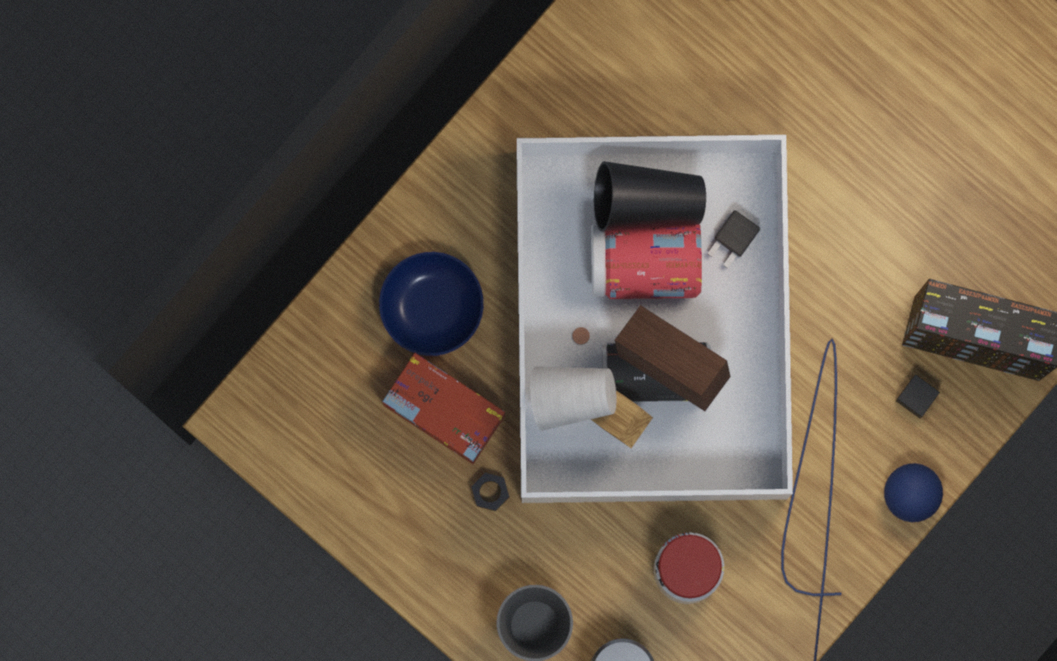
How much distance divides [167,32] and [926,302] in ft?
4.881

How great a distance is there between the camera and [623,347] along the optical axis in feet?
17.992

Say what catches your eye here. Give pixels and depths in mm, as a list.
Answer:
- nut (486, 479): 5566 mm
- bowl (431, 303): 5600 mm

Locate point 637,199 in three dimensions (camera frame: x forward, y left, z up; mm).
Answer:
(5476, -121, 145)

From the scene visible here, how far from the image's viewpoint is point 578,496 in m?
5.471

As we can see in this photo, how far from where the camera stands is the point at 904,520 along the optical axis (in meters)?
5.547

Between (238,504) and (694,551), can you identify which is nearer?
(694,551)

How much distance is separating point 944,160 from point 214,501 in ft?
4.225

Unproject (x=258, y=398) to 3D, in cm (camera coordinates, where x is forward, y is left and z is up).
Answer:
(559.5, 30.7, -7.7)

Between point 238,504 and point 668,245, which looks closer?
point 668,245

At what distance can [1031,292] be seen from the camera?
220.60 inches

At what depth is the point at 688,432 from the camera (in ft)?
18.332

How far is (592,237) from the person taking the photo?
18.143ft

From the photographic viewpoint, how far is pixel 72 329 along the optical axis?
647.4 cm

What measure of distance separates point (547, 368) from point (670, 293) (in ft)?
0.556

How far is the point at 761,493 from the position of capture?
5464 millimetres

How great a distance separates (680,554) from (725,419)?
202 mm

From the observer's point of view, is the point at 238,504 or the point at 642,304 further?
the point at 238,504
